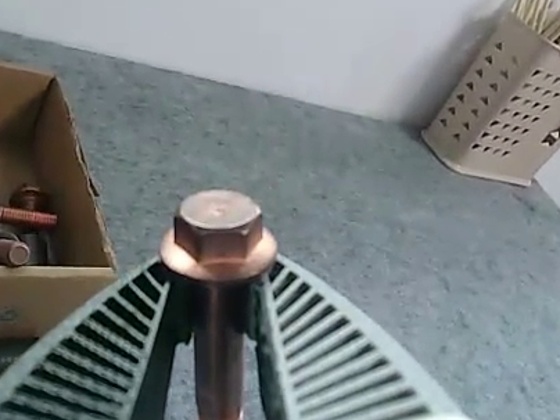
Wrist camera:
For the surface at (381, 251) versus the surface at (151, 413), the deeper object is the surface at (381, 251).
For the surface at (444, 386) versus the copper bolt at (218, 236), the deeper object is the surface at (444, 386).
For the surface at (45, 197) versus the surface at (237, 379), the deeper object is the surface at (45, 197).
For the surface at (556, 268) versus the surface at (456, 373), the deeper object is the surface at (556, 268).
